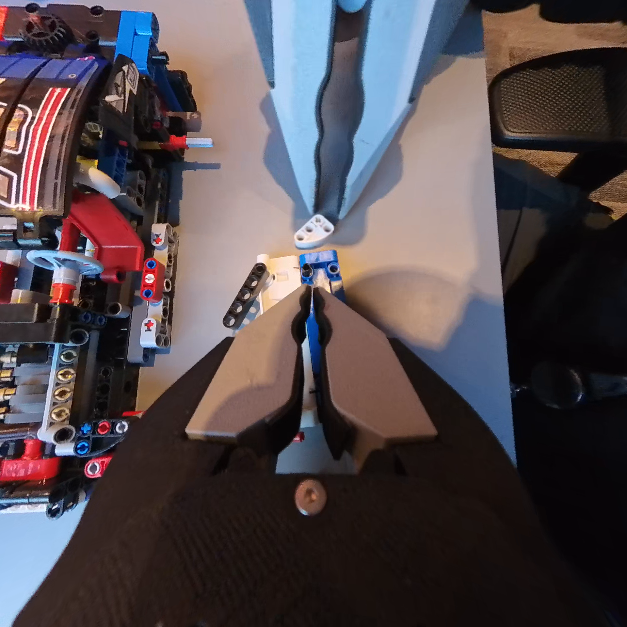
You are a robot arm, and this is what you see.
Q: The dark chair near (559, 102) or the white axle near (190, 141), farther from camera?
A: the dark chair
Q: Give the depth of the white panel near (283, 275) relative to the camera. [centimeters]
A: 15.8 cm
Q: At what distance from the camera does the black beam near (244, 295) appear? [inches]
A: 5.6 in
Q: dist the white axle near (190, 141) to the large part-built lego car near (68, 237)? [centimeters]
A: 8.6 cm
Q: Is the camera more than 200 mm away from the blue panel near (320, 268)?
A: no
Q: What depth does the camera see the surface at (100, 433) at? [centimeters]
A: 11.7 cm
